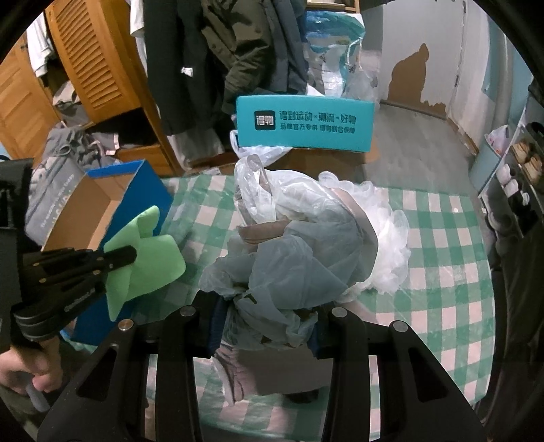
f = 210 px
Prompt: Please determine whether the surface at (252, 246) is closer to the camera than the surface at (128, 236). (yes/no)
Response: Yes.

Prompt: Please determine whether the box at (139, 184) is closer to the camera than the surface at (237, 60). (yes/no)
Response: Yes.

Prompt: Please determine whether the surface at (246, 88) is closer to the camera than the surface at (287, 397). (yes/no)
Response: No.

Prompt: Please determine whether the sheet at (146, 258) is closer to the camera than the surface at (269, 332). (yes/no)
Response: No.

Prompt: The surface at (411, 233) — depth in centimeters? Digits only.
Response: 29

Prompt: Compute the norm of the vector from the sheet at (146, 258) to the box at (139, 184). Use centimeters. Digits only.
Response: 15

